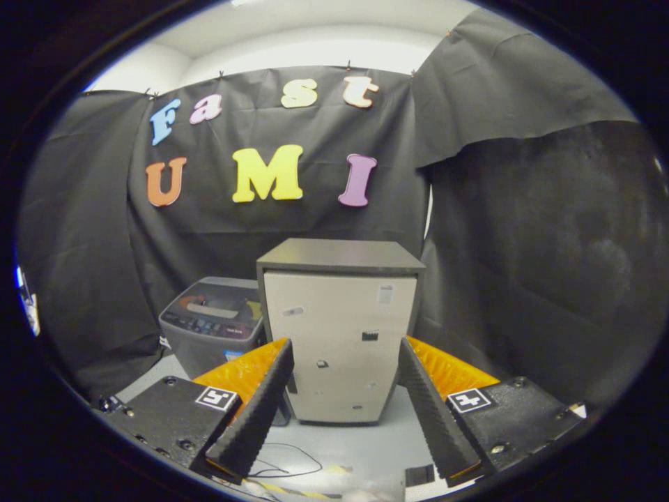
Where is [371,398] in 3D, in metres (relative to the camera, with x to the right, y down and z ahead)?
(0.110, 0.565, 0.584)

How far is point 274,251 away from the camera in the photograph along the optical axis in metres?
0.559

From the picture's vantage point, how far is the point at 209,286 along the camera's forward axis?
0.771 m

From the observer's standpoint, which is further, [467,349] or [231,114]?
[231,114]

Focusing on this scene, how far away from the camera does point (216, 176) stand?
0.979m

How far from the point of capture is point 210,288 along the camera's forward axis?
2.499 ft

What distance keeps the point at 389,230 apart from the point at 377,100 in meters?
0.823

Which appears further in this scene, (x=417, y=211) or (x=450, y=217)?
(x=417, y=211)

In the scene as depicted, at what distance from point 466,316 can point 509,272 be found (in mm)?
310

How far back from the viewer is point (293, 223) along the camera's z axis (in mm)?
1069

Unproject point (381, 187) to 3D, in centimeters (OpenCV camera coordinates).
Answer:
(22.5, -35.8, 104.0)

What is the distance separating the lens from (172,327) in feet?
1.631

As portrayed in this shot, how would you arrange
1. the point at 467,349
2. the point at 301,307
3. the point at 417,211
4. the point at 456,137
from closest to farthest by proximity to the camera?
the point at 301,307
the point at 456,137
the point at 467,349
the point at 417,211

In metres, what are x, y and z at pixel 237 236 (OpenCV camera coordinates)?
(-0.492, -0.087, 1.066)

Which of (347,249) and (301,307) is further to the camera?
(347,249)

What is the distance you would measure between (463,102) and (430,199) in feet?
1.925

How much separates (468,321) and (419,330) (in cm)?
47.1

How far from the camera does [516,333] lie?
44.4 cm

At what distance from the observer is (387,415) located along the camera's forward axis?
67.6cm

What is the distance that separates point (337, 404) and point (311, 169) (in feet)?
3.708

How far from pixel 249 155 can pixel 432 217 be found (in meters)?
0.962

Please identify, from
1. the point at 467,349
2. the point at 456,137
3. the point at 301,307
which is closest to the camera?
the point at 301,307

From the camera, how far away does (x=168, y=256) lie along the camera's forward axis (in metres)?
1.046
